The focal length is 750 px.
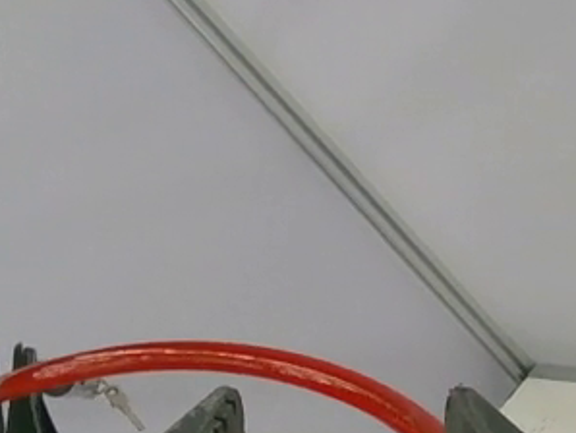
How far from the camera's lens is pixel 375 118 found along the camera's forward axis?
0.846 meters

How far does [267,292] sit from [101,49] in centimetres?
35.1

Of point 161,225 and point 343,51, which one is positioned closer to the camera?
point 343,51

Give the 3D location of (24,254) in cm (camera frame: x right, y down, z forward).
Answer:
(-29.8, 4.5, 88.3)

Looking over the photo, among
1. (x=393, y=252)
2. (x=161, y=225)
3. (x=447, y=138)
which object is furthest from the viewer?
(x=393, y=252)

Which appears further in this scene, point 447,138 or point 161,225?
point 161,225

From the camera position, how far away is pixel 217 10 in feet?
3.189

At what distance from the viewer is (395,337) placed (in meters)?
0.985

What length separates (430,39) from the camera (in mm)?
669

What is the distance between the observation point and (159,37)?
3.159ft

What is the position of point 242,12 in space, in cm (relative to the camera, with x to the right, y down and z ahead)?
(-5.1, -23.5, 92.4)

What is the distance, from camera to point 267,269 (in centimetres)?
95.9

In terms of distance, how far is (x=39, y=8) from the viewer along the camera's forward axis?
3.048 ft

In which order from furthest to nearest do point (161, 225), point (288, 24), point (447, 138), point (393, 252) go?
point (393, 252) → point (161, 225) → point (288, 24) → point (447, 138)

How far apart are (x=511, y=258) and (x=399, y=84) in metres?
0.231

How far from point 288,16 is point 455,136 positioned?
232 millimetres

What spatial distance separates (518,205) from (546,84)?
177 mm

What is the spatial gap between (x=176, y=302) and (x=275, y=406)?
18.1 cm

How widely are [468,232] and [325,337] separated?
235 millimetres

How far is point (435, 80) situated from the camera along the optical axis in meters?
0.704

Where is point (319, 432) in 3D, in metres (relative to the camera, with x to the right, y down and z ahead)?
(0.041, 0.278, 0.948)

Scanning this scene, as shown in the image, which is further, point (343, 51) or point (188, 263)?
point (188, 263)

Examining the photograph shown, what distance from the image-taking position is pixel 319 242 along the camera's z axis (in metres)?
0.979
